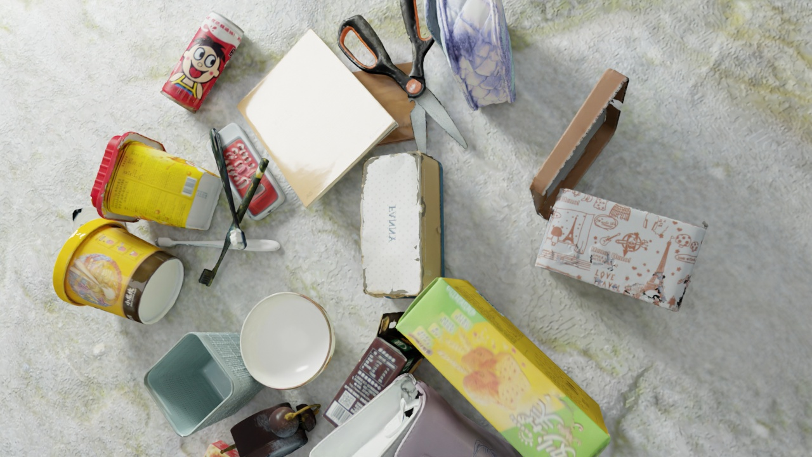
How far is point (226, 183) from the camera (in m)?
0.743
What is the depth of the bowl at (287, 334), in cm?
70.6
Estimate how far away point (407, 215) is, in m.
0.655
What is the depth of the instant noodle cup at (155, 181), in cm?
75.9
